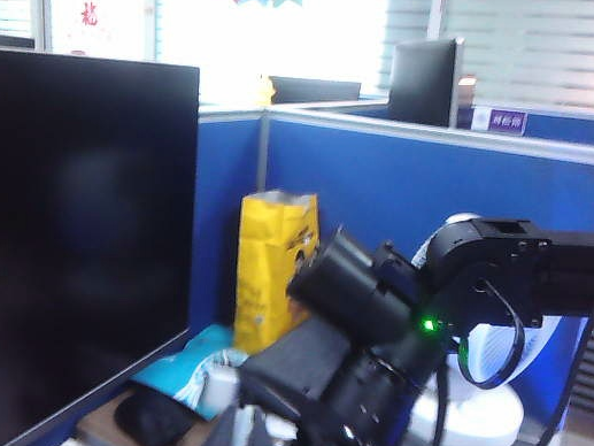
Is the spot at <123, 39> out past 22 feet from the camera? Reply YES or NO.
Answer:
NO.
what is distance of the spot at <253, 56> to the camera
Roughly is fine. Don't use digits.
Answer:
Eight feet.
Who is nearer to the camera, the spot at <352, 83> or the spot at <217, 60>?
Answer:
The spot at <352, 83>.
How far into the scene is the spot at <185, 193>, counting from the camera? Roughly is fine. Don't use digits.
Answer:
Two feet.
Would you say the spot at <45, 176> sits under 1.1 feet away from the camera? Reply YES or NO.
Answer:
NO.
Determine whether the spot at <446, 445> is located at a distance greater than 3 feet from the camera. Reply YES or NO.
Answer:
NO.
